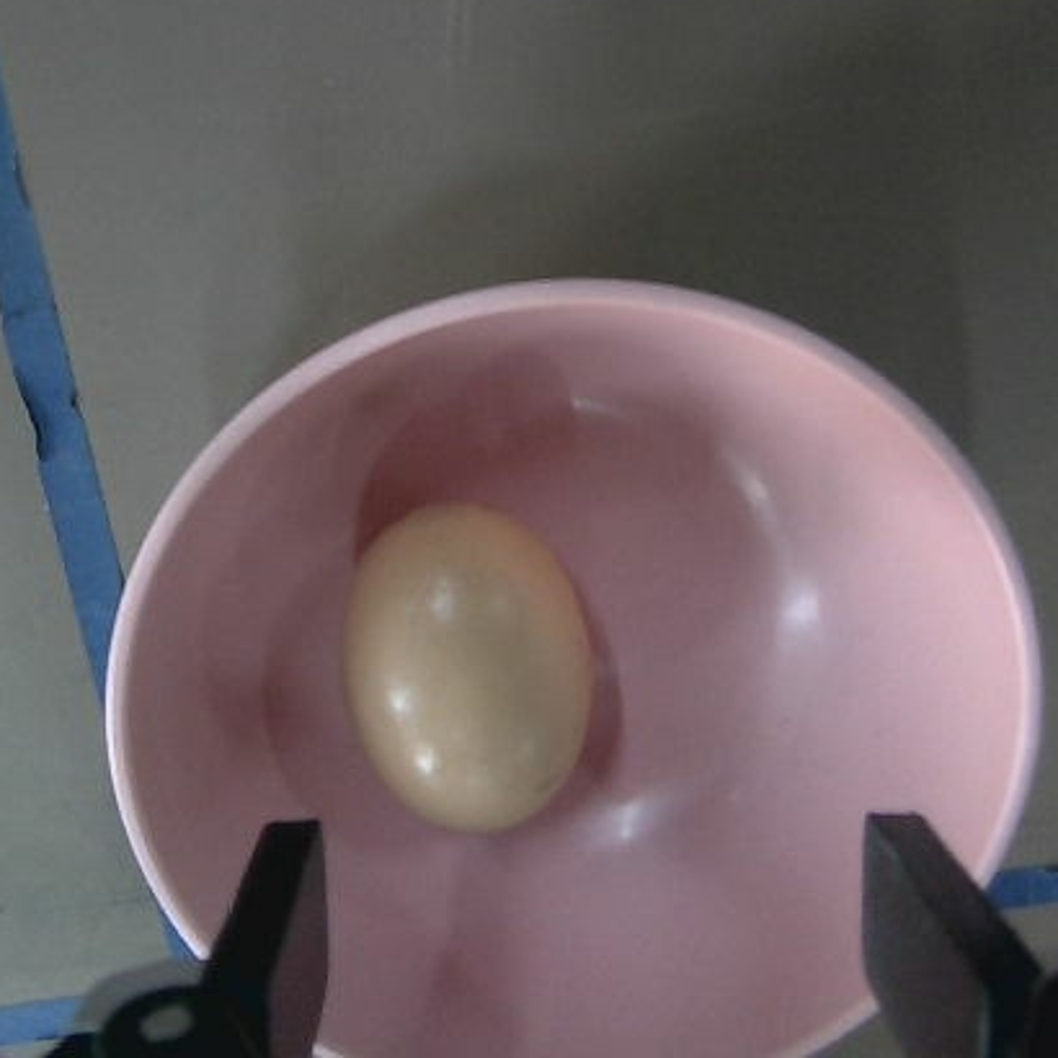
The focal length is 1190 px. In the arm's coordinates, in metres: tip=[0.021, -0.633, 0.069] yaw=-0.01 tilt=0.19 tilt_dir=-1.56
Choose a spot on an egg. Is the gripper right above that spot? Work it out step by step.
Egg: pixel (468, 646)
Going straight down, the gripper lands at: (567, 713)
Offset right in the image ≈ -0.017 m
Offset up in the image ≈ 0.013 m
Image right, in the arm's axes = (cos(yaw), sin(yaw)) = (cos(-0.01), sin(-0.01)) = (1.000, -0.010)
Image up, in the arm's axes = (-sin(yaw), cos(yaw)) = (0.010, 1.000)
Move = offset right × image right + offset up × image up = -0.017 × (1.000, -0.010) + 0.013 × (0.010, 1.000) = (-0.017, 0.013) m
New position = tip + move = (0.021, -0.633) + (-0.017, 0.013) = (0.004, -0.620) m
Length of the move = √((-0.017)² + 0.013²) = 0.021 m
Lined up (within 0.02 m)? 0.021 ≥ 0.02, so no
